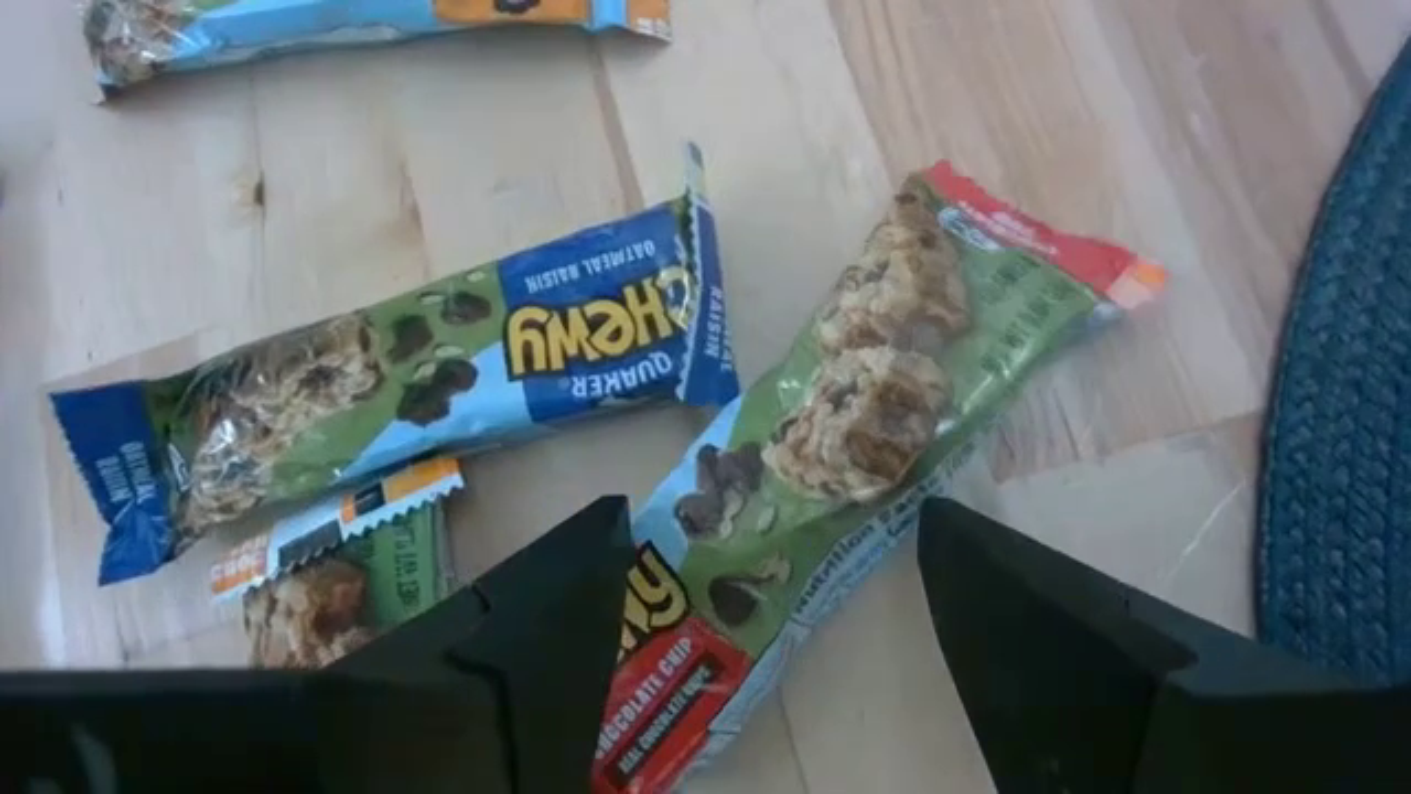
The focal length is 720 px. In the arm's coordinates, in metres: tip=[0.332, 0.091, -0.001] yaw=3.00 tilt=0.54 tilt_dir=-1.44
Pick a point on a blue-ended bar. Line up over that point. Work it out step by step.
Blue-ended bar: pixel (408, 378)
Where the gripper would land: (776, 525)
Gap right in the image ~ -0.061 m
Gap up in the image ~ 0.024 m
Image right, in the arm's axes = (cos(yaw), sin(yaw)) = (cos(3.00), sin(3.00)) = (-0.990, 0.141)
Image up, in the arm's axes = (-sin(yaw), cos(yaw)) = (-0.141, -0.990)
Move = gap right * image right + gap up * image up = -0.061 * (-0.990, 0.141) + 0.024 * (-0.141, -0.990) = (0.057, -0.032) m
Goal = tip + move = (0.332, 0.091) + (0.057, -0.032) = (0.389, 0.059) m
Distance to move = sqrt(0.057**2 + (-0.032)**2) = 0.065 m
Lined up before the move (within 0.02 m)? 0.065 >= 0.02, so no
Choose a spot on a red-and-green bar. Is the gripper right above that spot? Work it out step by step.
Red-and-green bar: pixel (869, 420)
Where the gripper would land: (776, 525)
Gap right in the image ~ 0.014 m
Gap up in the image ~ 0.015 m
Image right, in the arm's axes = (cos(yaw), sin(yaw)) = (cos(3.00), sin(3.00)) = (-0.990, 0.141)
Image up, in the arm's axes = (-sin(yaw), cos(yaw)) = (-0.141, -0.990)
Move = gap right * image right + gap up * image up = 0.014 * (-0.990, 0.141) + 0.015 * (-0.141, -0.990) = (-0.016, -0.013) m
Goal = tip + move = (0.332, 0.091) + (-0.016, -0.013) = (0.316, 0.078) m
Distance to move = sqrt((-0.016)**2 + (-0.013)**2) = 0.021 m
Lined up (within 0.02 m)? 0.021 >= 0.02, so no
